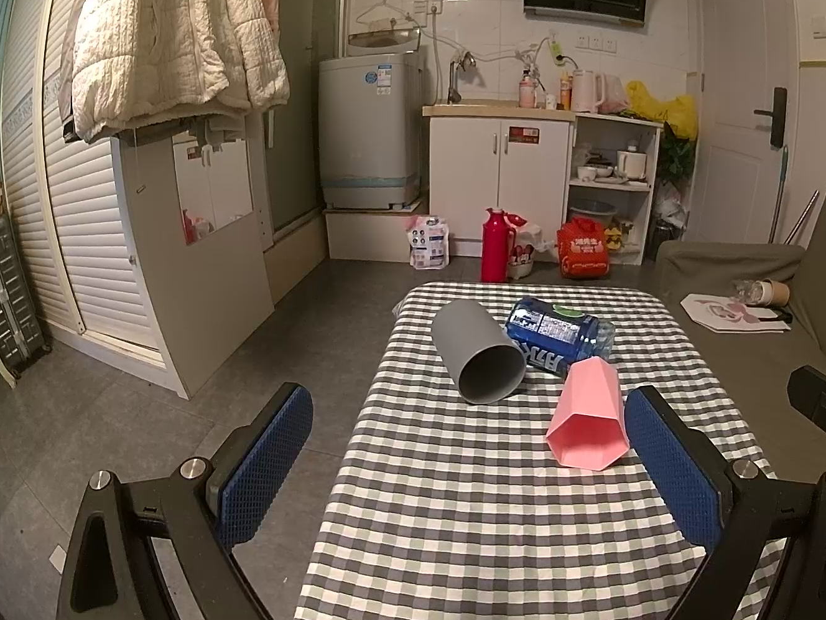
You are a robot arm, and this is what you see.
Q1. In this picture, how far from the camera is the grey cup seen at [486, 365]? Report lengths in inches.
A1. 16.1 in.

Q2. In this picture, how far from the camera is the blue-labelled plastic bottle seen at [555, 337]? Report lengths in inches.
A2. 15.0 in.

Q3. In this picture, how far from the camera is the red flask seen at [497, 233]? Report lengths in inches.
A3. 63.8 in.

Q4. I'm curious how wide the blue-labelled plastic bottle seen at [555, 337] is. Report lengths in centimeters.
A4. 7.0 cm.

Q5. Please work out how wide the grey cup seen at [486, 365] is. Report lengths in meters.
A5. 0.063 m.

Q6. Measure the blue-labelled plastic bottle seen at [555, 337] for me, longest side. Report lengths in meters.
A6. 0.115 m.

